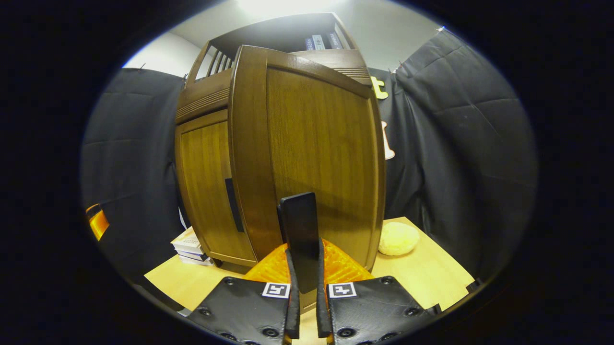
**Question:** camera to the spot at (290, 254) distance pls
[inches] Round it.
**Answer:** 4 in

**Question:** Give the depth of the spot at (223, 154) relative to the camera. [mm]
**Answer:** 333 mm

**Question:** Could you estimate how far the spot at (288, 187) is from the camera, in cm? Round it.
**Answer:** 17 cm

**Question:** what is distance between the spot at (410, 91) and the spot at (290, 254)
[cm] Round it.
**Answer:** 139 cm

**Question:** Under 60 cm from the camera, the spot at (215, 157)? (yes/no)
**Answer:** Yes

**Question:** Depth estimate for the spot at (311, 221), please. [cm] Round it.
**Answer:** 13 cm

